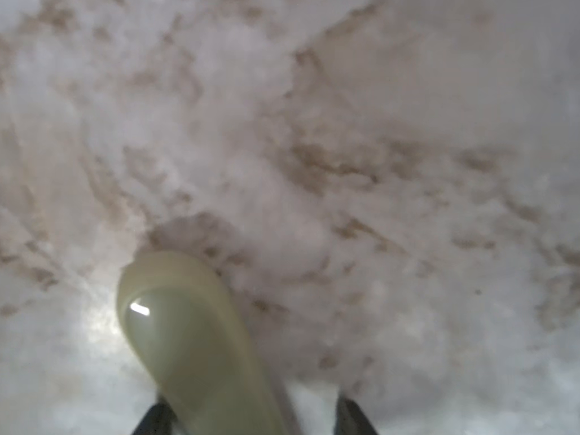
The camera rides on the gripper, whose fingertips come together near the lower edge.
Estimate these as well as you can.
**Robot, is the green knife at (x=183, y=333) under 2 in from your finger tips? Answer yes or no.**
Yes

